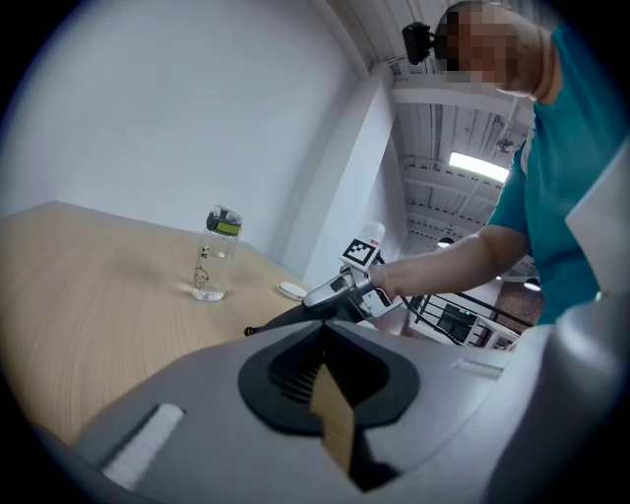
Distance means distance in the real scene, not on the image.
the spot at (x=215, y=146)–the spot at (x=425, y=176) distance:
2973 mm
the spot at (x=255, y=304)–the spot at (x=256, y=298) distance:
24 mm
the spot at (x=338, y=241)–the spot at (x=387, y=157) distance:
1667 mm
